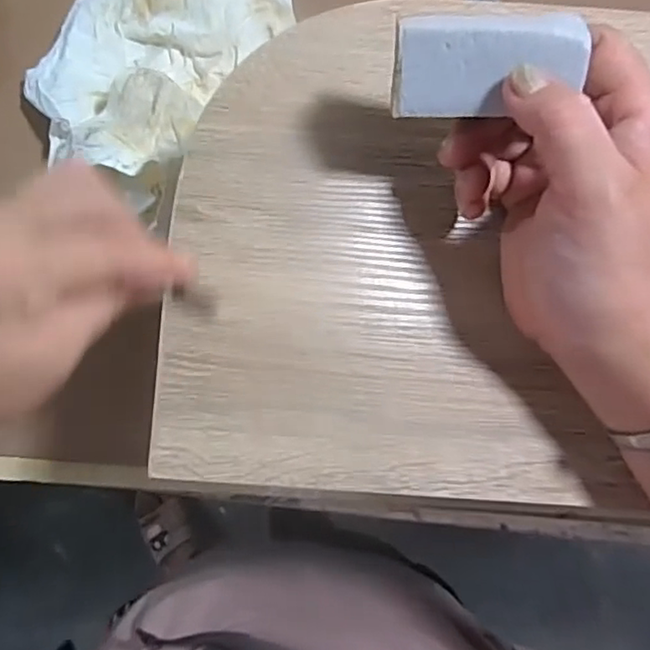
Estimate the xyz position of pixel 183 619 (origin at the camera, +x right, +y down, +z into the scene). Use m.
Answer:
(-0.090, 0.177, 0.411)

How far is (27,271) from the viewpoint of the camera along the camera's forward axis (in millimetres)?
208

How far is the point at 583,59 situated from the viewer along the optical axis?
0.232 meters

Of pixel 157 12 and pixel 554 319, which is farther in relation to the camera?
pixel 157 12

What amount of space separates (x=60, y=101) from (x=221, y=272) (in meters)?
0.249

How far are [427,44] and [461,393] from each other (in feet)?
0.479

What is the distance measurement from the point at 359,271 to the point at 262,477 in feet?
0.317

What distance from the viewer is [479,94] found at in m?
0.240

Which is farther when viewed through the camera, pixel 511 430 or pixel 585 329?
pixel 511 430

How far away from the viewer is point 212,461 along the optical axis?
0.269m

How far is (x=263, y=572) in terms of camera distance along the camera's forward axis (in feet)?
1.432

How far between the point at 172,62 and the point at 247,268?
28.2cm

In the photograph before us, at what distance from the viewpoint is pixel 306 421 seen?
27.8 centimetres

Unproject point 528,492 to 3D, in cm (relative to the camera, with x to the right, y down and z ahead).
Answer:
(8.0, 6.5, 29.0)

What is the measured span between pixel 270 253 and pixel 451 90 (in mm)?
102

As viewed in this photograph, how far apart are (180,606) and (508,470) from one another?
0.792ft

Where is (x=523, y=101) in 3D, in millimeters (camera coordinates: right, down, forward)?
(70, -81, 228)

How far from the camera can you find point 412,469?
0.931 ft

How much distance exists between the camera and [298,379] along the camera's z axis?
27.9 cm

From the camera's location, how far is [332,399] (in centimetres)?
28.1

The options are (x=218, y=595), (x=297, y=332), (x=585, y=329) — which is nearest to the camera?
(x=585, y=329)

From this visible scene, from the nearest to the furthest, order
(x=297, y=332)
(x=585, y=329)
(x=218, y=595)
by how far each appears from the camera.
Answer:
(x=585, y=329) → (x=297, y=332) → (x=218, y=595)
